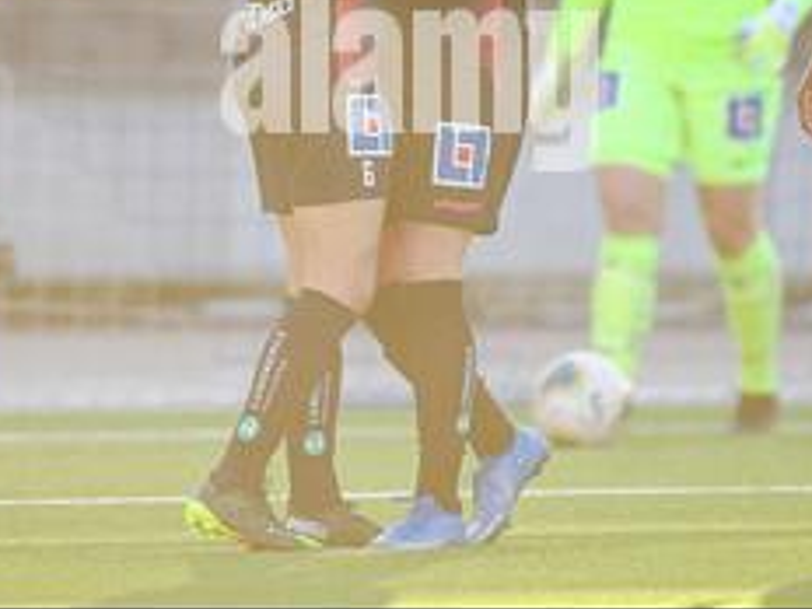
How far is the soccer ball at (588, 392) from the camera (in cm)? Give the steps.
Endpoints: (533, 397), (632, 397)
Real span ≈ 25.6 cm
Span in pixels = 632 − 533 = 99 px
Focal length ≈ 3540 px
Distance from the camera = focal length × real span / span in pixels = 3540 × 25.6 / 99 = 915.4 cm
